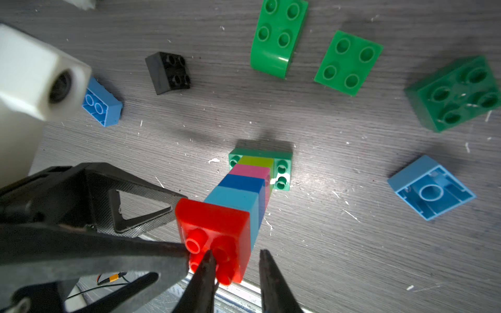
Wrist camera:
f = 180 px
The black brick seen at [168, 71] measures 3.7 cm across.
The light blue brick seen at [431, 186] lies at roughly 13.3 cm from the camera.
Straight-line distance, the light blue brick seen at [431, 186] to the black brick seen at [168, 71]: 23.5 cm.
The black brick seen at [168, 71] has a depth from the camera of 16.4 cm.
